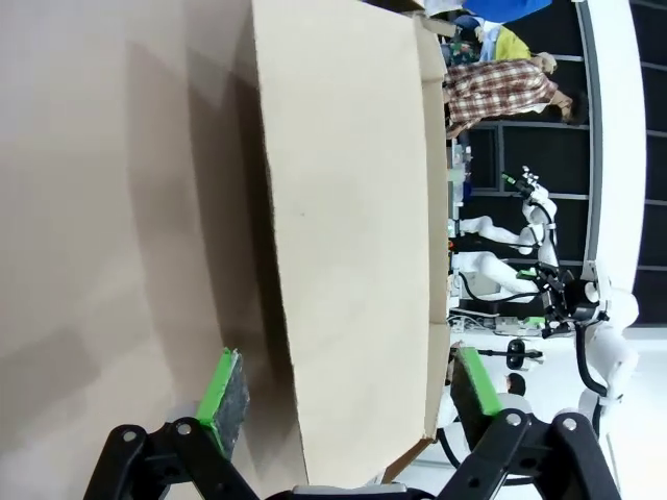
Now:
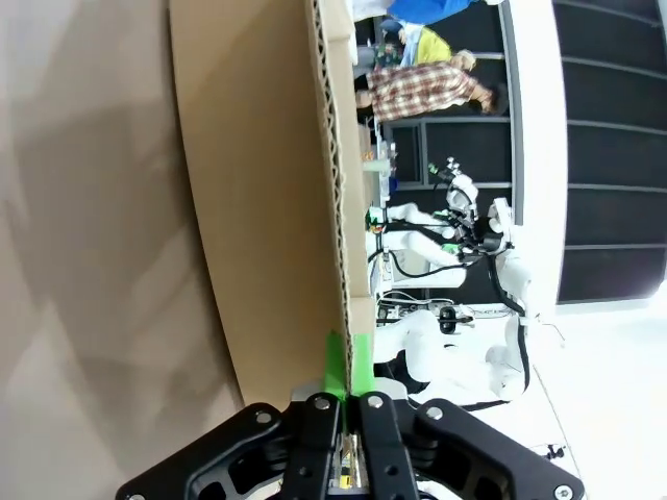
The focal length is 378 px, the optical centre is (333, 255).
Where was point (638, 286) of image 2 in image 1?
out of view
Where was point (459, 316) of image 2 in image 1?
[528, 350]
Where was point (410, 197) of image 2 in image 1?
[484, 207]
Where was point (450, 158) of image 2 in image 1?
[526, 167]
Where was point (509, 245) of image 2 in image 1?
[602, 315]
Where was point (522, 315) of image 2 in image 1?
[603, 395]
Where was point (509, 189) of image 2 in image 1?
[585, 201]
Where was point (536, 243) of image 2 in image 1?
[610, 261]
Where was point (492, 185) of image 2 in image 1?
[568, 197]
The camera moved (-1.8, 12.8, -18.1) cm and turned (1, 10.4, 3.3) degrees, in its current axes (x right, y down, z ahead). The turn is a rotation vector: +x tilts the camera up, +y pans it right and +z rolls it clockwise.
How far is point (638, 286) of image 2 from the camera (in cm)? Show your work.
Match in image 1: out of view, so can't triangulate
Depth by eye ≈ 456.6 cm
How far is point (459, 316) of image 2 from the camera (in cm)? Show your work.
Match in image 1: (528, 350)
Lens distortion: too large to triangulate
Depth by eye ≈ 217.5 cm
